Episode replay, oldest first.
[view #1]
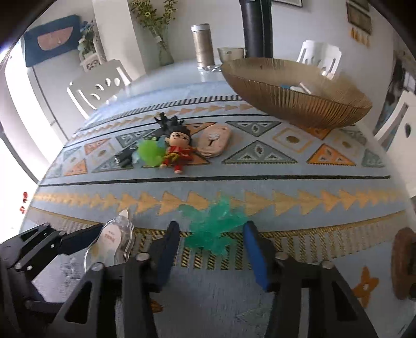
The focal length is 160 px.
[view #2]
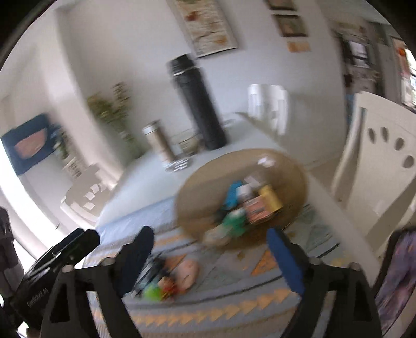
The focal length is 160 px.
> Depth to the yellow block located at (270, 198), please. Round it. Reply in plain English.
From the lens, the yellow block located at (270, 198) is about 31 centimetres away.
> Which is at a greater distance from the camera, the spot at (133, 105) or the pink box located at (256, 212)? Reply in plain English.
Measured from the camera, the farther of the spot at (133, 105) and the pink box located at (256, 212) is the spot at (133, 105).
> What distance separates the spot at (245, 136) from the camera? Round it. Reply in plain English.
The z-distance from the camera to the spot at (245, 136) is 63 centimetres.
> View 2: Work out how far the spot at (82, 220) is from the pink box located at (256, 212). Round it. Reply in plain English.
Going straight from the spot at (82, 220) to the pink box located at (256, 212) covers 80 centimetres.
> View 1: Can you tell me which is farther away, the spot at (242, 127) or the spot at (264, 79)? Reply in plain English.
Of the pair the spot at (242, 127) and the spot at (264, 79), the one farther out is the spot at (264, 79).
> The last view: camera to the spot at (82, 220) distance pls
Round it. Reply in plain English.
The camera sees the spot at (82, 220) at a depth of 60 centimetres.
